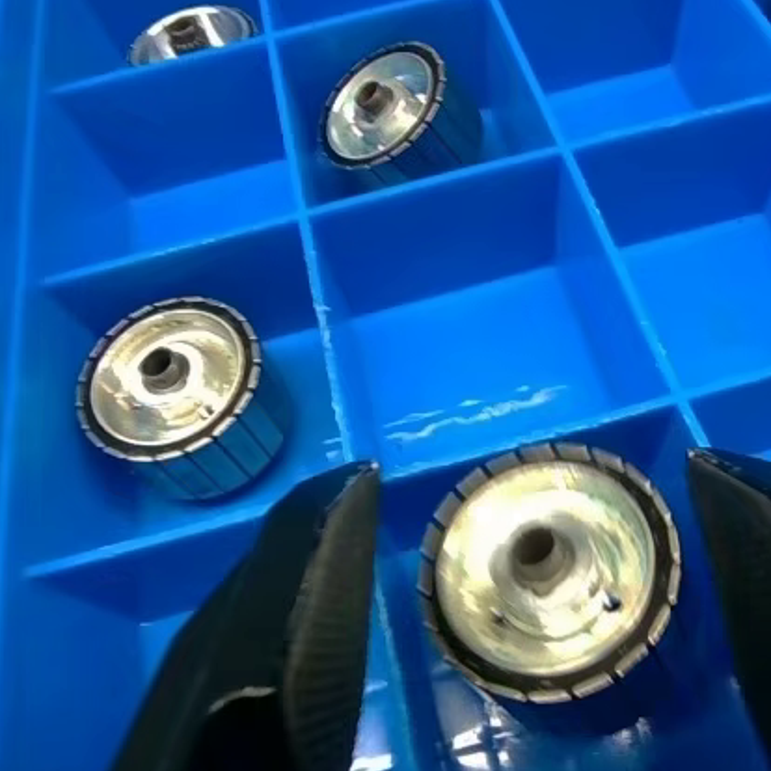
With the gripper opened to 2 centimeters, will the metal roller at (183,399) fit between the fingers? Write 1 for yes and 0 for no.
0
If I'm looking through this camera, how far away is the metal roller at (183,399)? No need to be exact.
13 centimeters.
